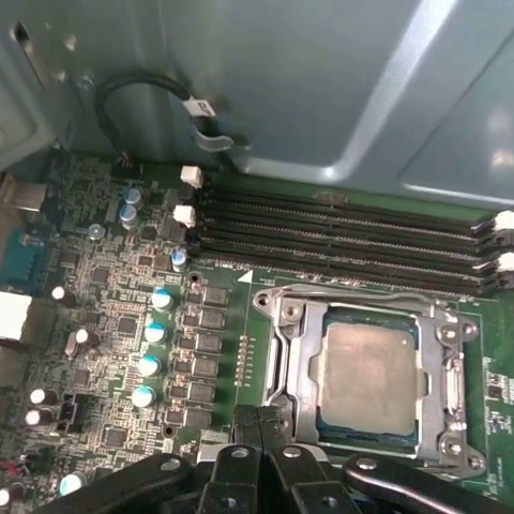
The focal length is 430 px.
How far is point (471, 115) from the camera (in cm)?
15.6
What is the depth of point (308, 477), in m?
0.098
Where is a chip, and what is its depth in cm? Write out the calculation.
Pixel: (199, 391)
Edge pixels: (187, 391), (214, 394)
Span in the image = √((214 − 187)² + (394 − 391)²) = 27 px
Real span ≈ 1.1 cm
Distance = focal length × real span / span in the image = 430 × 1.1 / 27 = 17.5 cm
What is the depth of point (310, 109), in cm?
17.1
